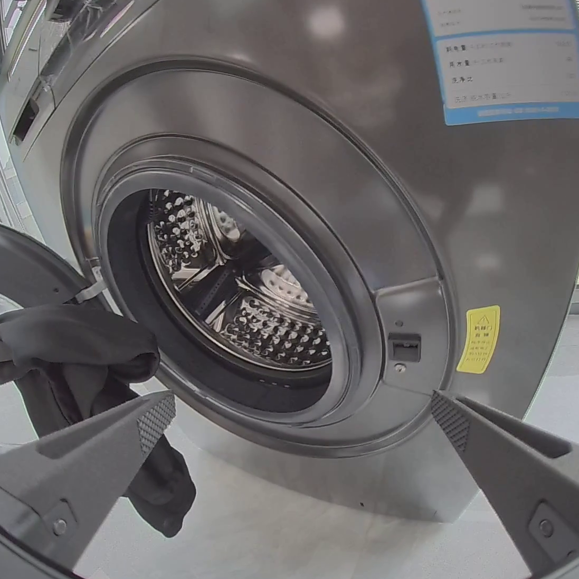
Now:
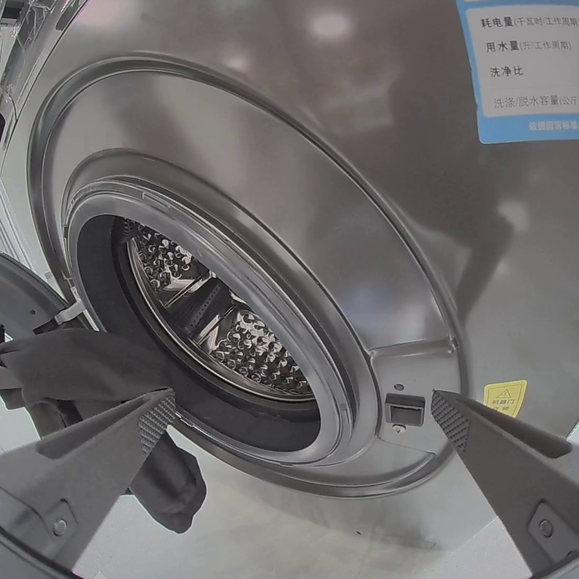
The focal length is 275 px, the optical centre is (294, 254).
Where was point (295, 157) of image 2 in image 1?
[320, 137]
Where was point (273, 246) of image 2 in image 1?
[299, 208]
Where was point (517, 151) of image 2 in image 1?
[473, 131]
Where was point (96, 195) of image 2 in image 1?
[142, 172]
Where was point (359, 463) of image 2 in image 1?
[364, 417]
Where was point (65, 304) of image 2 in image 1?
[87, 283]
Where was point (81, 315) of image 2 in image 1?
[100, 294]
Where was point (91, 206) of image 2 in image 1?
[134, 182]
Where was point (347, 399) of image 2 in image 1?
[356, 340]
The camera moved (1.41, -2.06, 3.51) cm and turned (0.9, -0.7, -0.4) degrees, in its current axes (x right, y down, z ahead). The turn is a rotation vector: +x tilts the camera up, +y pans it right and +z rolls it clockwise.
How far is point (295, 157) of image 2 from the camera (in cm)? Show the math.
Same point in image 1: (320, 137)
Lens distortion: small
With the camera's turn undone = (320, 137) rotated by (-0.9, 0.7, 0.4) degrees = (324, 142)
Parallax in x = 324 - 295 = 29 px
Pixels from centre = 324 - 294 = 30 px
Depth = (focal length * move right - pixels from centre * move ahead) / parallax = (275 * 1.41 - 30 * 3.51) / 29 = (387.75 - 105.3) / 29 = 282.45 / 29 = 9.7 cm
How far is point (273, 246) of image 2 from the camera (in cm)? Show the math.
Same point in image 1: (299, 208)
Lens distortion: small
With the camera's turn undone = (299, 208) rotated by (-0.9, 0.7, 0.4) degrees = (303, 212)
Parallax in y = 212 - 246 = -34 px
Pixels from centre = 212 - 254 = -42 px
Depth = (focal length * move down - pixels from centre * move ahead) / parallax = (275 * (-2.06) - (-42) * 3.51) / (-34) = (-566.5 - (-147.42)) / (-34) = -419.08 / (-34) = 12.3 cm
